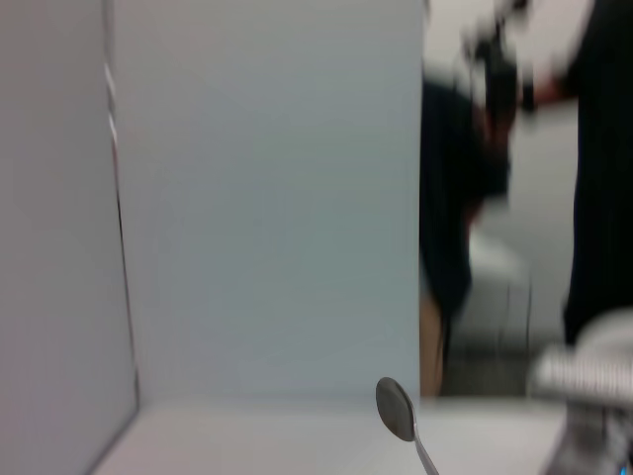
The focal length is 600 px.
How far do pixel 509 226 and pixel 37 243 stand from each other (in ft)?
5.666

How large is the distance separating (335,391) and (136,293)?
31.0 centimetres

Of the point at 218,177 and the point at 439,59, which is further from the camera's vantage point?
the point at 439,59

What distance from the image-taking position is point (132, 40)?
2.612 feet

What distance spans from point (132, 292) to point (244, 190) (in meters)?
0.216

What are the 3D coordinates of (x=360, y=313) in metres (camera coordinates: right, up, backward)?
(0.069, -0.100, -0.825)

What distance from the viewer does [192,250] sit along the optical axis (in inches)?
32.71

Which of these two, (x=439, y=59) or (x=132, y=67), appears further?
(x=439, y=59)

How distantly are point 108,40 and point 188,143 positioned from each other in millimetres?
167

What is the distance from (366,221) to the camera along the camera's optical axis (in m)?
0.805

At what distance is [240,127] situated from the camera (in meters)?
0.802

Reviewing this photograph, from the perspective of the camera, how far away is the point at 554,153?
2011mm

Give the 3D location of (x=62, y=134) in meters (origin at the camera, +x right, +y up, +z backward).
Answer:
(-0.276, 0.118, -0.678)

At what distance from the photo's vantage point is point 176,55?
0.796 m

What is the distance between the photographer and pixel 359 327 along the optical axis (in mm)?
829

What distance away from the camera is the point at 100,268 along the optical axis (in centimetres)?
76.7

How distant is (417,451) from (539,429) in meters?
0.181

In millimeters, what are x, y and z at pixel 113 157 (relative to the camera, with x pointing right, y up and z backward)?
(-264, 111, -815)

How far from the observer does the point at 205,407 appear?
2.924ft

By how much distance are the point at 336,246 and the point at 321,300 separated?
0.078 meters
